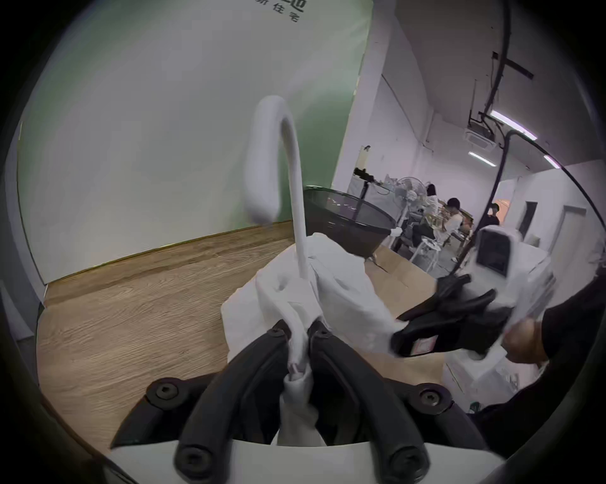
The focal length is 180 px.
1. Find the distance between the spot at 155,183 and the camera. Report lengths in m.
0.308 m
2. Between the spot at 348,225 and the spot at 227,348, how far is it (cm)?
39.9 cm
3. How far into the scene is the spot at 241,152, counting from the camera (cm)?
44.1 cm
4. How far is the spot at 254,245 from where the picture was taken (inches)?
20.5 in
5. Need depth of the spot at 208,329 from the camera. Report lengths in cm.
26.0 cm
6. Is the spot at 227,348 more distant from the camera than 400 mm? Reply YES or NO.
NO
